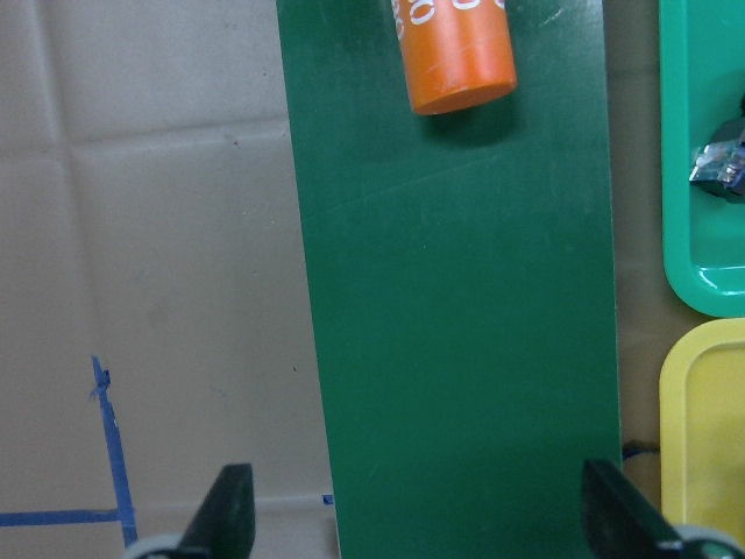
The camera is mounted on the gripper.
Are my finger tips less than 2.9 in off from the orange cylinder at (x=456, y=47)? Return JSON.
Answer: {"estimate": false}
